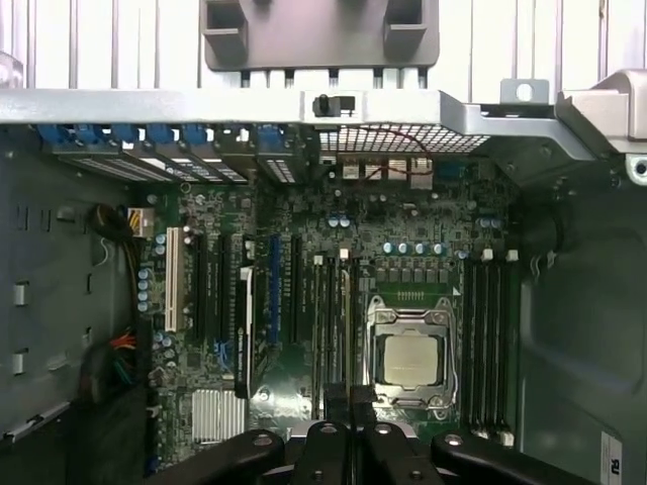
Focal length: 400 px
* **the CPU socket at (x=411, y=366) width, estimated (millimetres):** 72
